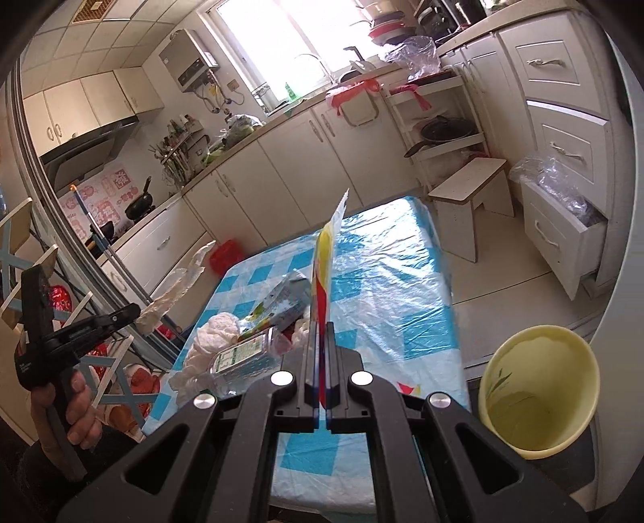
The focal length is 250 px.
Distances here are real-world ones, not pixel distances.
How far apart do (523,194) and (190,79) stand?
2.235 m

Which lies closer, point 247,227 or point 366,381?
point 366,381

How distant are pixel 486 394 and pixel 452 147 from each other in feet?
3.320

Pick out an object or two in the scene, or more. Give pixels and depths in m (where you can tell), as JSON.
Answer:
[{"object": "blue-and-white checked tablecloth", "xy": [395, 282], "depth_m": 0.309}, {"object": "grey-blue carton", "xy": [282, 302], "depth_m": 0.346}, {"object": "clear plastic bottle", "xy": [242, 358]}, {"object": "yellow bin", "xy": [539, 386]}]

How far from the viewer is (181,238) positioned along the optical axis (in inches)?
59.57

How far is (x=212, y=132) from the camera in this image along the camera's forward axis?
1.751m

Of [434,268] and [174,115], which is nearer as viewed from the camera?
[434,268]

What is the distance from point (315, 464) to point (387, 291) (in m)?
0.217

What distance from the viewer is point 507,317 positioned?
22.36 inches

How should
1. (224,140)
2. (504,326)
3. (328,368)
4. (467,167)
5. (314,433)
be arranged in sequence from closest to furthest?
1. (328,368)
2. (314,433)
3. (504,326)
4. (467,167)
5. (224,140)

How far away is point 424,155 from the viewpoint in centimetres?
95.3

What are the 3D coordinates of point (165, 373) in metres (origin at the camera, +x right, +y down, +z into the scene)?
(-0.473, 0.314, 0.592)

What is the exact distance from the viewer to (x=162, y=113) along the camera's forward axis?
1630mm

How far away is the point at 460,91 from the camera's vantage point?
77.0 centimetres

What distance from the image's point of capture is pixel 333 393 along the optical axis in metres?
0.076

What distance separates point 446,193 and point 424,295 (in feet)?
2.099

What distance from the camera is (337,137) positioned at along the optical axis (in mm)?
1199

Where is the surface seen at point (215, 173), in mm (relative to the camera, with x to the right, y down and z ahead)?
(-705, -637, 1447)
